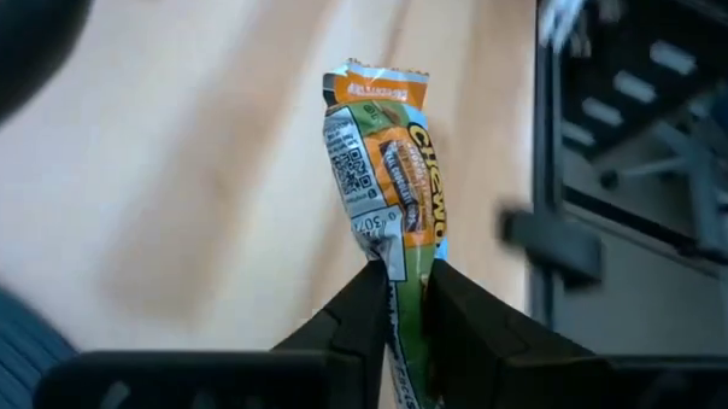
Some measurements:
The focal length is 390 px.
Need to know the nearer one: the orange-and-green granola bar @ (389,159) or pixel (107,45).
orange-and-green granola bar @ (389,159)
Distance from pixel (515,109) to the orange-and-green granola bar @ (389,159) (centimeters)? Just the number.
17
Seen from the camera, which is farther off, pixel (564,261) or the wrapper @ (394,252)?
pixel (564,261)
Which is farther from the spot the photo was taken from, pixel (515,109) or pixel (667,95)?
pixel (667,95)
